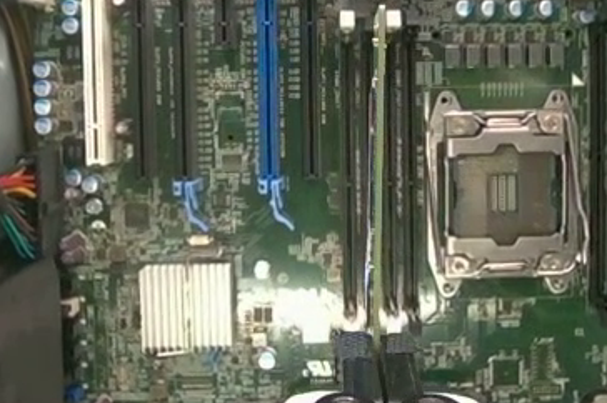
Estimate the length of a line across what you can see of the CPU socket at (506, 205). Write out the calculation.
Physical size ≈ 8.3 cm
Edges: (504, 111), (508, 275)
Size in pixels = √((508 - 504)² + (275 - 111)²) = 164 px
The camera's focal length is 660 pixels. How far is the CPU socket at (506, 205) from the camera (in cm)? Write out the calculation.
Distance from the camera = focal length · physical size / size in pixels = 660 · 8.3 / 164 = 33.4 cm
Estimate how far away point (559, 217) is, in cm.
33.0
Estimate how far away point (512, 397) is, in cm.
33.5
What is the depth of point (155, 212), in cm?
32.7
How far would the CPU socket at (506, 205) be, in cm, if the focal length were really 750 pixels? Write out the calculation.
Distance from the camera = focal length · physical size / size in pixels = 750 · 8.3 / 164 = 38.0 cm
